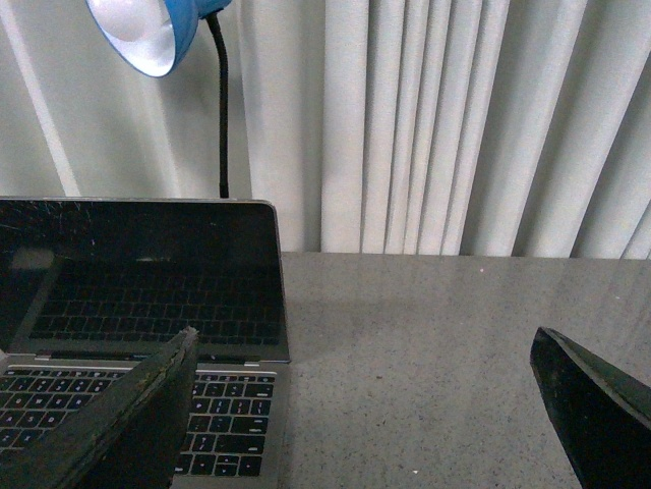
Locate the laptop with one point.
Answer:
(143, 265)

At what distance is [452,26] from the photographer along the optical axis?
0.45m

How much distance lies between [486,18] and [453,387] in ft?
1.31

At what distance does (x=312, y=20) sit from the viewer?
19.21 inches

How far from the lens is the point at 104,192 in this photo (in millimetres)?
605

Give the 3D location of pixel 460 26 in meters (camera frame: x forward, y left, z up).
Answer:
(0.451, -0.151, 0.250)

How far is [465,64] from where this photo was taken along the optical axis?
46.8cm

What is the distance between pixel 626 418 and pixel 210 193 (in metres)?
0.58

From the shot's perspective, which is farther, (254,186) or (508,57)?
(254,186)

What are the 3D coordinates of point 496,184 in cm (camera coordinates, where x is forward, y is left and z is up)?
(58.3, -24.7, 9.4)

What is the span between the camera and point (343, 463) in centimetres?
34.0

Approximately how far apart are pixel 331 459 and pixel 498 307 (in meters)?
0.30

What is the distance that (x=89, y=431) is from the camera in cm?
6.3

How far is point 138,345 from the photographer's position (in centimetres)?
39.6

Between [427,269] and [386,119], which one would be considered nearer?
[386,119]

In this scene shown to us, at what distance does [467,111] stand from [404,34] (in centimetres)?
12.3

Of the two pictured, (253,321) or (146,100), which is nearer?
(253,321)

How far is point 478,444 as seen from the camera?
355 mm
